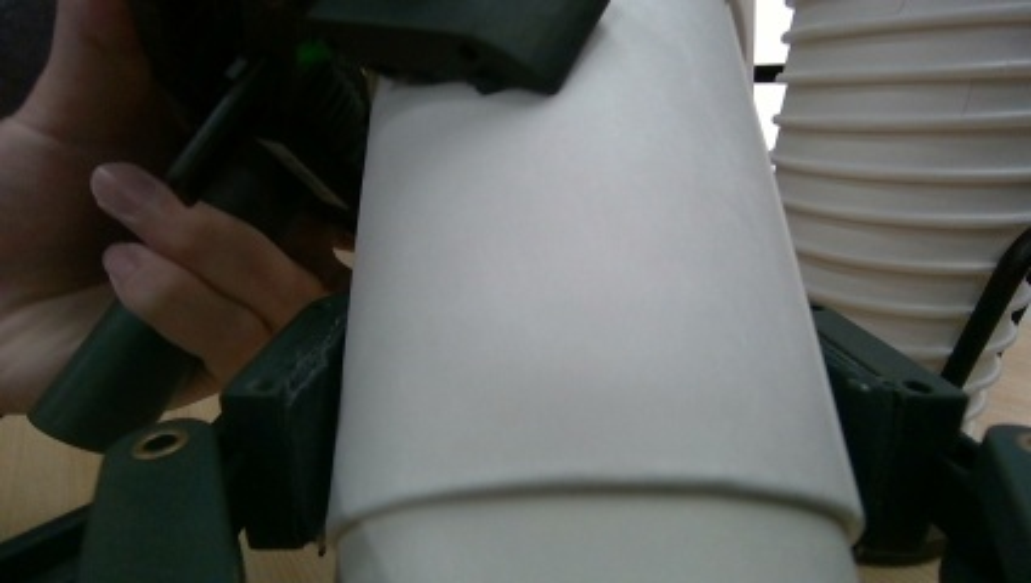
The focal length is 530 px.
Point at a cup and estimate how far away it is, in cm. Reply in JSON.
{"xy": [572, 280], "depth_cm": 6.0}
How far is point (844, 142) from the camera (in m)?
0.166
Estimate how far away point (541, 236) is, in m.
0.063
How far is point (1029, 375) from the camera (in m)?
0.310
